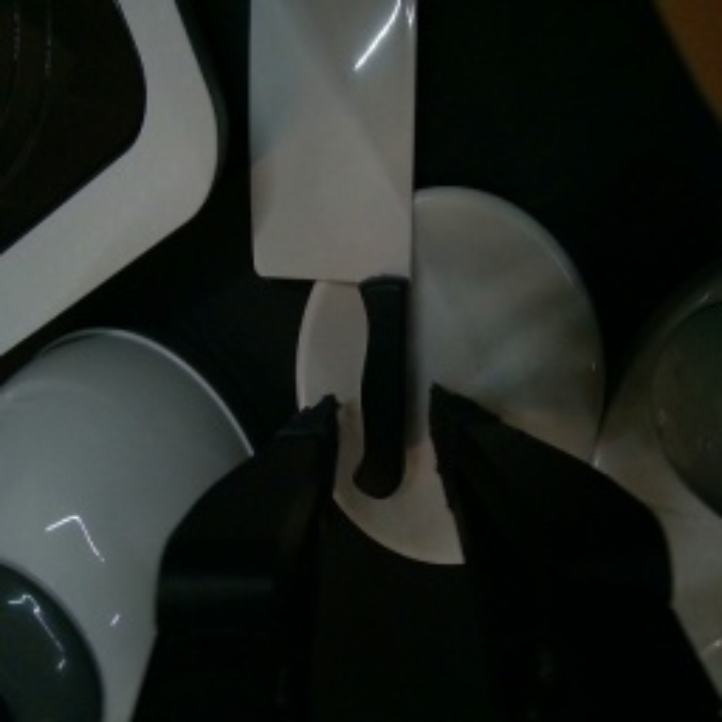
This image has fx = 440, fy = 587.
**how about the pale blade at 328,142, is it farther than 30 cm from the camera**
no

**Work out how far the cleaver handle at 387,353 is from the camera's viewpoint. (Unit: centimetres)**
Looks like 14.8 cm.

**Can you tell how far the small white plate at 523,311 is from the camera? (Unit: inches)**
Looks like 5.6 in.

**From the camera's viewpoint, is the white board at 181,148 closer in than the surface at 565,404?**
yes

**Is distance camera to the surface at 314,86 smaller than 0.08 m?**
no

